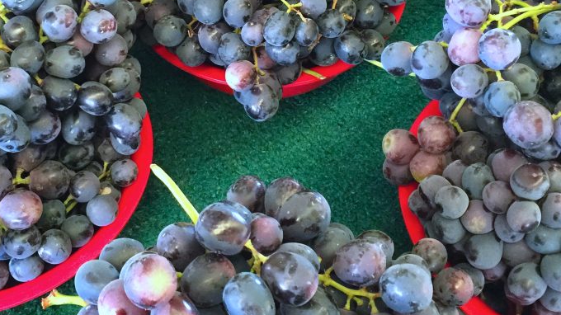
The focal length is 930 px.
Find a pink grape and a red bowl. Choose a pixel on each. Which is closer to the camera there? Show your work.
Pink grape: pixel (148, 279), depth ≈ 34.1 cm
Red bowl: pixel (288, 91), depth ≈ 59.1 cm
Comparison: 34.1 < 59.1
Answer: pink grape
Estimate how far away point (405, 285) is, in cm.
36.5
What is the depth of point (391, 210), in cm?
56.6
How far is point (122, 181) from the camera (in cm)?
52.2
